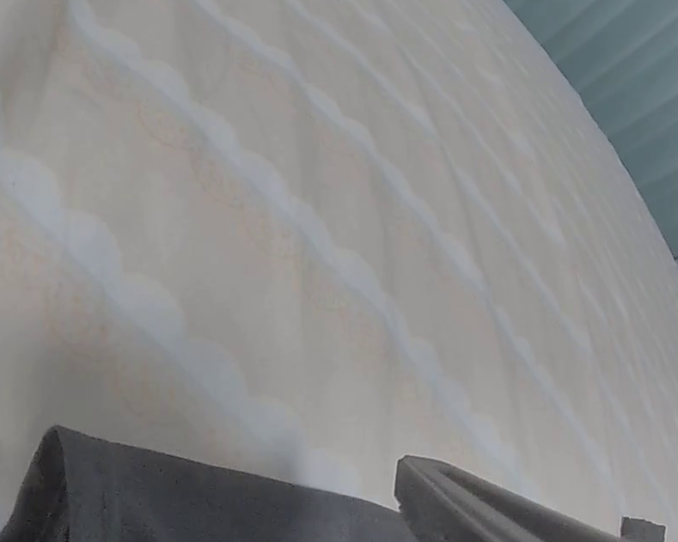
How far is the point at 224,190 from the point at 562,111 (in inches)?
29.02

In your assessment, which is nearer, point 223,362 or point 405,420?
point 223,362

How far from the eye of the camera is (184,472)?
111 mm

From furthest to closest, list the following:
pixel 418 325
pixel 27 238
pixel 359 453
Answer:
pixel 418 325, pixel 359 453, pixel 27 238

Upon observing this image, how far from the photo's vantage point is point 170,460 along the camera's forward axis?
4.40 inches

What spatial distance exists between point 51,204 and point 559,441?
1.043 feet

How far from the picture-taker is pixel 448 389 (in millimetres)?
217

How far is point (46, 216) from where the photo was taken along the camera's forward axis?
0.114m

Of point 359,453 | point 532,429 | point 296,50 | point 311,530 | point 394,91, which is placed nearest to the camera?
point 311,530

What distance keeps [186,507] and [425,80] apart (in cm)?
33.7

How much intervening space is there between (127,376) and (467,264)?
0.208 m

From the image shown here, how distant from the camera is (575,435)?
30.7 cm

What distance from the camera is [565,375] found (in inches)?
12.65

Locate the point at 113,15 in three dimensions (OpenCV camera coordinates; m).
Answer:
(-0.093, -0.115, 0.161)

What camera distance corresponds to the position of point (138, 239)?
133 millimetres

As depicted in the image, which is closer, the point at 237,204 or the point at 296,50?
the point at 237,204

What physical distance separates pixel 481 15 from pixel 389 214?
22.93 inches

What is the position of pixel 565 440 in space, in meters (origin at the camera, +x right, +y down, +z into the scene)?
(0.157, 0.111, 0.293)

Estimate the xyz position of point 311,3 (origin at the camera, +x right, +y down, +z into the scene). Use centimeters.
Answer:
(-0.9, -18.3, 28.2)

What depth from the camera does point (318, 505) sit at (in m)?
0.137

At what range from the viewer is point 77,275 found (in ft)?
0.377

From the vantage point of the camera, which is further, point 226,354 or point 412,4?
point 412,4

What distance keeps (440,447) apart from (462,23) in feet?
1.662
